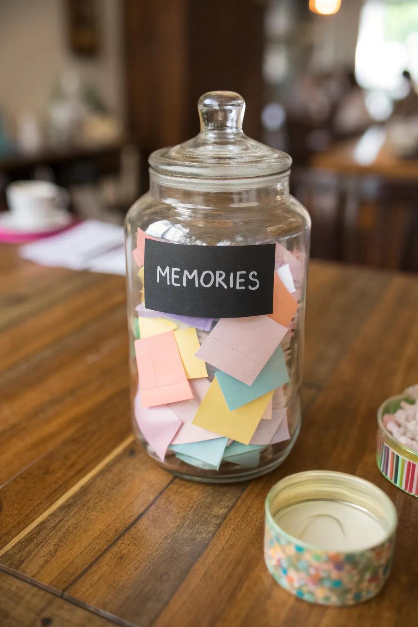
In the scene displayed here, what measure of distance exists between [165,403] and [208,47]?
3.53 m

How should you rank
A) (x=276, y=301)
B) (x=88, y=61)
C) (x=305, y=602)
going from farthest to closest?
(x=88, y=61)
(x=276, y=301)
(x=305, y=602)

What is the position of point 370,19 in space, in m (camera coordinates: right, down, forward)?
(1.79, -3.25, 6.37)

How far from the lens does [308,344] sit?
0.88 m

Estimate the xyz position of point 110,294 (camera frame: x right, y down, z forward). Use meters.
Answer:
(-0.18, -0.03, 1.05)

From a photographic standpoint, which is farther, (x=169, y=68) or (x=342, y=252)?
(x=169, y=68)

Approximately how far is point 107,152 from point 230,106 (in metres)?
2.87

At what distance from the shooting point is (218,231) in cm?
50

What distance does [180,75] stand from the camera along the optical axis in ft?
11.1

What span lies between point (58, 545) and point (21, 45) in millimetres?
3078

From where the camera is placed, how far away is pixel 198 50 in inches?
137

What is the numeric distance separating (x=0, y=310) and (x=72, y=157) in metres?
2.18

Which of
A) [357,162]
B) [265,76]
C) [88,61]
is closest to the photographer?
[357,162]

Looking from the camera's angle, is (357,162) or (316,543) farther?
(357,162)

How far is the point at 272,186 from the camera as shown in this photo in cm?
51

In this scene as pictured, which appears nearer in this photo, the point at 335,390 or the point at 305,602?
the point at 305,602

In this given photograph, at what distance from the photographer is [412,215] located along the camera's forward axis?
2.09m

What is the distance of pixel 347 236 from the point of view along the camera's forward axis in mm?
2289

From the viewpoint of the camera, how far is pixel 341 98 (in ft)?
18.5

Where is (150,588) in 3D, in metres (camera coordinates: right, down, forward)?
(-0.04, 0.20, 0.42)

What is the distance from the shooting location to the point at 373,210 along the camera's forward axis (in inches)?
92.0

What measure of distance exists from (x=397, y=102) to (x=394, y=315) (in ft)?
17.5

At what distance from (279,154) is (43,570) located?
40 centimetres
